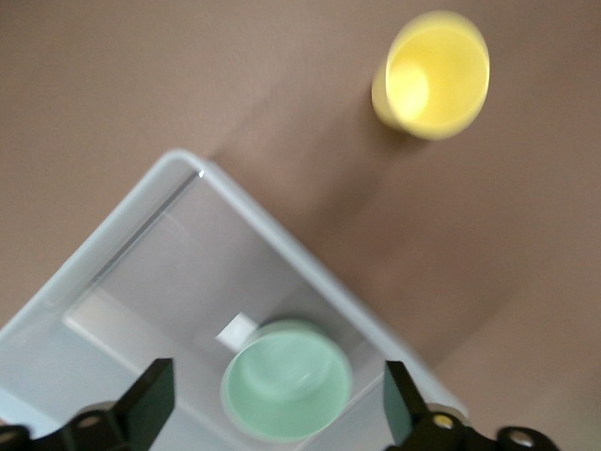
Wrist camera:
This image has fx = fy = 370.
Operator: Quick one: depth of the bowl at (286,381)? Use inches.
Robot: about 15.5 inches
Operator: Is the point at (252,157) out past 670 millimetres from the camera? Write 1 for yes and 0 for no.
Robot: 0
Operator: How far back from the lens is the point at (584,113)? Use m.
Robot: about 0.351 metres
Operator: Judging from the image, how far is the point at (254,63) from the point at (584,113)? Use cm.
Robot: about 31.9 centimetres
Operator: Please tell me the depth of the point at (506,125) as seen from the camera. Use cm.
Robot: about 34.8 centimetres
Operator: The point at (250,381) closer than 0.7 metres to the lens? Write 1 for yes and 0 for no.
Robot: 1
